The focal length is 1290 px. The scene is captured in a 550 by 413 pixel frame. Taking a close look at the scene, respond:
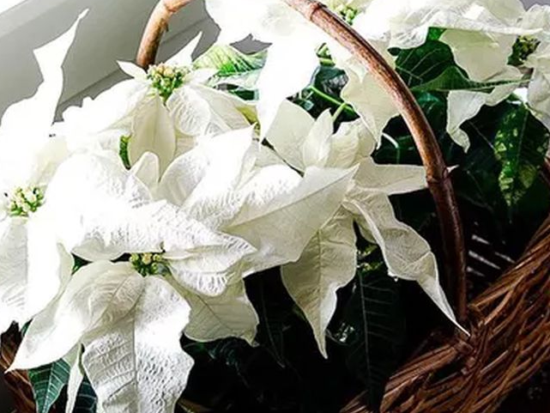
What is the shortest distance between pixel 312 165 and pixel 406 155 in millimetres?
102

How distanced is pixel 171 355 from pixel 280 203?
9 cm

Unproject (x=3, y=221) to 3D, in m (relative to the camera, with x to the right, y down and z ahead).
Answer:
(-0.14, 0.01, 0.69)

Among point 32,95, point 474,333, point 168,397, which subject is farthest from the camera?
point 32,95

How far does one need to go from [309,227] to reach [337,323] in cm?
9

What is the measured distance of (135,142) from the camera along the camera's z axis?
0.73m

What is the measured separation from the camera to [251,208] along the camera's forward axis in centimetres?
65

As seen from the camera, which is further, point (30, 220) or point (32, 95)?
point (32, 95)

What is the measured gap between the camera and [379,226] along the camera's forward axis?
69 centimetres

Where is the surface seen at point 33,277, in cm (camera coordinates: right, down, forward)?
(-12, 4, 67)

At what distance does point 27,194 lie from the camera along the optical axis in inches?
27.3

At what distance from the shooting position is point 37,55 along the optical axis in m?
0.76

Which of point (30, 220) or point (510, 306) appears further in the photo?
point (510, 306)

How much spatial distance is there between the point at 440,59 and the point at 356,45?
0.29 ft

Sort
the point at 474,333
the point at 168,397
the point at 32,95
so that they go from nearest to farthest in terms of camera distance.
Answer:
1. the point at 168,397
2. the point at 474,333
3. the point at 32,95

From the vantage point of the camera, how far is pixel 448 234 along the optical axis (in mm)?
724

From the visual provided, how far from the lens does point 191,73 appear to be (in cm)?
76

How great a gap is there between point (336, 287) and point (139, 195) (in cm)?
11

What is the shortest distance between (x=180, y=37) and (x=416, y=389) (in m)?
0.40

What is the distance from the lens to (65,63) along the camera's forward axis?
3.12ft

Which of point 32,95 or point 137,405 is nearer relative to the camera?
point 137,405

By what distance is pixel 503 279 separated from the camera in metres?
0.80

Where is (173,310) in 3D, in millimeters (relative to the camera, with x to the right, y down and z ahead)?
(-50, 51, 640)
